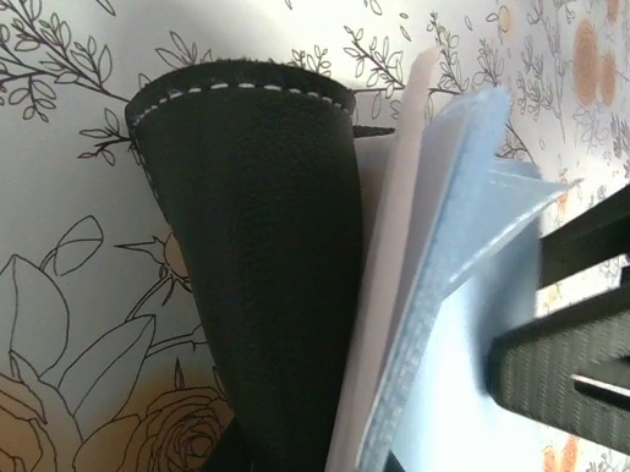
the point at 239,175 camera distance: 6.9 centimeters
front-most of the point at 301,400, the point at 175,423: the point at 301,400
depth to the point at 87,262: 8.1 centimeters
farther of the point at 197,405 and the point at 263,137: the point at 197,405
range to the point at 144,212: 8.8 centimeters
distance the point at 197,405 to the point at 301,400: 3.6 centimeters
